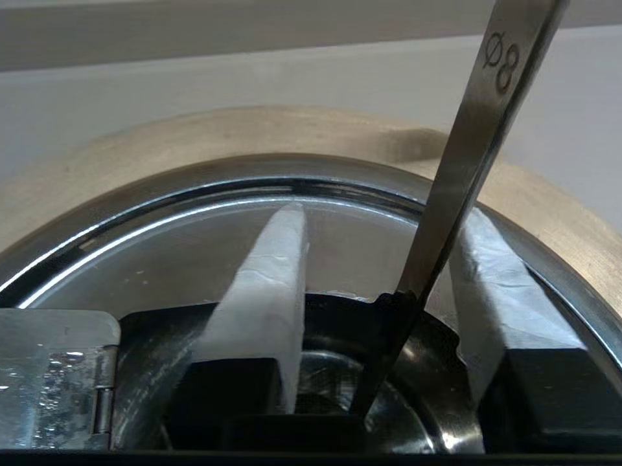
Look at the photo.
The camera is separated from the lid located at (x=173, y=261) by 15.4 cm.
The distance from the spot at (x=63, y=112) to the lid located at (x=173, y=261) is 9.7 cm.
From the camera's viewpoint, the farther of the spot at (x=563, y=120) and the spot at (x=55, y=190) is the spot at (x=563, y=120).
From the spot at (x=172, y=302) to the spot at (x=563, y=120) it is 19.5 cm.
